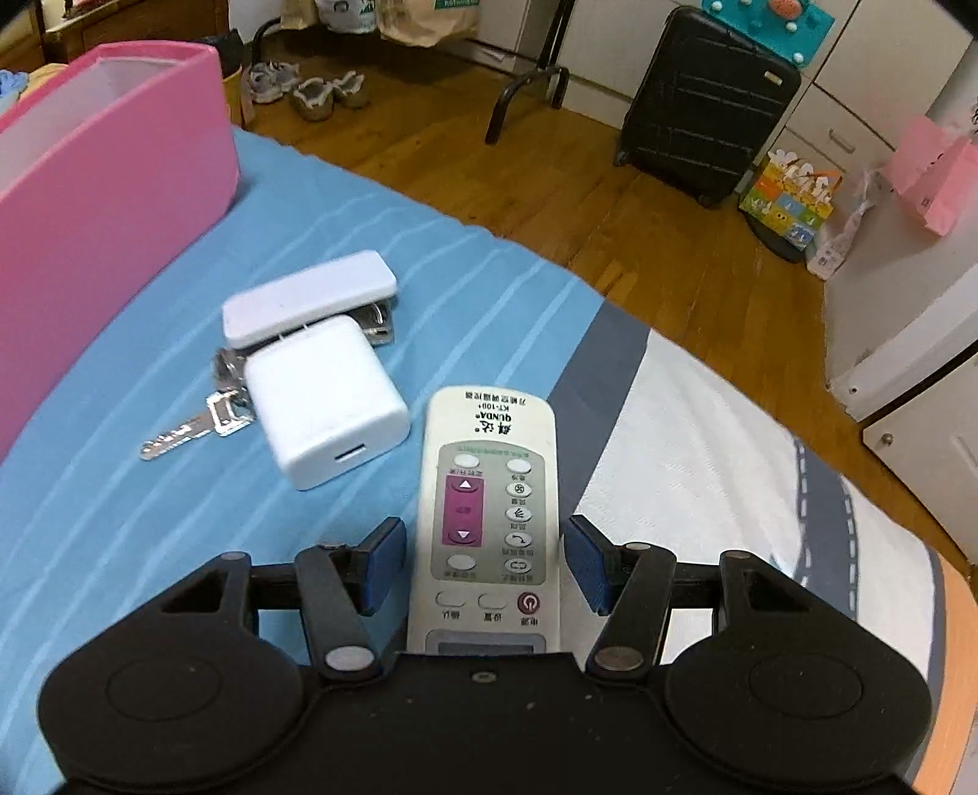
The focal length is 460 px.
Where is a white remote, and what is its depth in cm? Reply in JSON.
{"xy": [487, 578], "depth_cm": 14.9}
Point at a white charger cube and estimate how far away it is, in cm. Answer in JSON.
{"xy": [330, 410], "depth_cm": 15.7}
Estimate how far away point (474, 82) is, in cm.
115.3
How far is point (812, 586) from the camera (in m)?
0.177
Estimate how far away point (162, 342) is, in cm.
18.4
